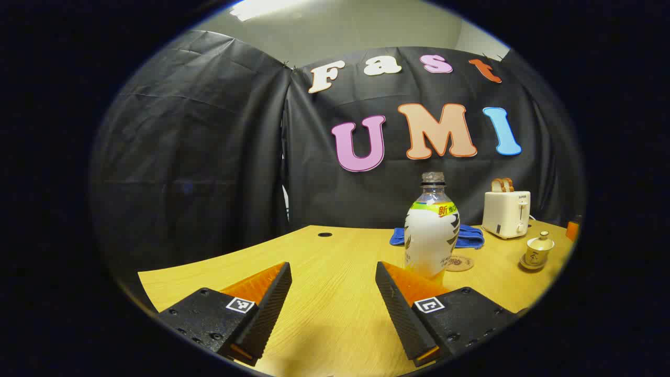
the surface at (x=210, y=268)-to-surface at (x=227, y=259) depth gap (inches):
3.0
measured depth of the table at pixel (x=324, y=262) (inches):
16.0
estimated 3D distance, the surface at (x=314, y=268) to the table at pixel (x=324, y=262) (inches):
1.8
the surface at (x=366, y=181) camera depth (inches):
29.9
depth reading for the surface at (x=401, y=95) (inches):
26.1
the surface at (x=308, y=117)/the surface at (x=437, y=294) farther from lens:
surface at (x=308, y=117)
